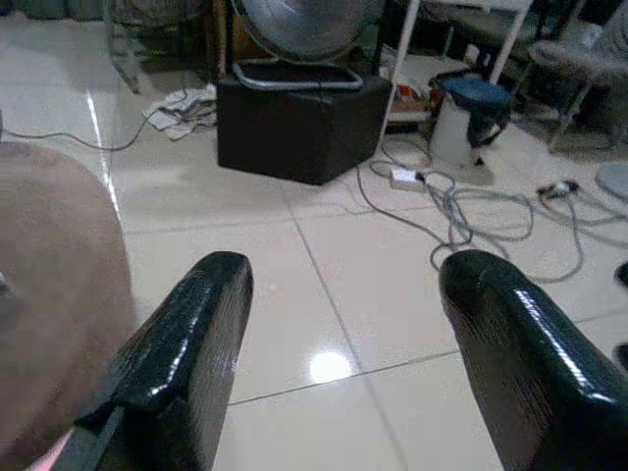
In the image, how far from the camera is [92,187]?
0.685 meters

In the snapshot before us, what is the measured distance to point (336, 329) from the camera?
0.983 meters

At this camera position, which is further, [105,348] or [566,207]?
[566,207]

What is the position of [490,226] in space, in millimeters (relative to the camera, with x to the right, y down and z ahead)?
(609, -33, 1411)

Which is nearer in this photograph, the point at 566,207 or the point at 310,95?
the point at 310,95

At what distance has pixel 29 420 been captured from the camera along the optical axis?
419 mm

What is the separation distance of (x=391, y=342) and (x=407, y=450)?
0.248 metres

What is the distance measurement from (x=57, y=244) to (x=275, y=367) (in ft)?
1.667

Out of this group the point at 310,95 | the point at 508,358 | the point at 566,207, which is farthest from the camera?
the point at 566,207

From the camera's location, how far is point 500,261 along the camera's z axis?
3.47 inches

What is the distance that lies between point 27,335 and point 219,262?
0.476 metres

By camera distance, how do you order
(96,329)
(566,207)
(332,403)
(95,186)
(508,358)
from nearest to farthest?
1. (508,358)
2. (96,329)
3. (95,186)
4. (332,403)
5. (566,207)

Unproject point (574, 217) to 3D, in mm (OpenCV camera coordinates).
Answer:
(991, -70, 1541)

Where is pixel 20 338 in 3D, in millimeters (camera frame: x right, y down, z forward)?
(-324, 112, 439)

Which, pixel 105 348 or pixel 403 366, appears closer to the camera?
pixel 105 348

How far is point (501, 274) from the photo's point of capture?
0.273ft

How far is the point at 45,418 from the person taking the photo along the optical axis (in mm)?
439

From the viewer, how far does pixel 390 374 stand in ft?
2.993

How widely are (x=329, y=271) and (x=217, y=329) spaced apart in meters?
1.060

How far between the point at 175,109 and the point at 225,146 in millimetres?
380

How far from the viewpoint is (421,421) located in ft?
2.760

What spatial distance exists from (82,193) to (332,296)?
24.73 inches

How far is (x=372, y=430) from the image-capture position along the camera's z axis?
2.662 feet
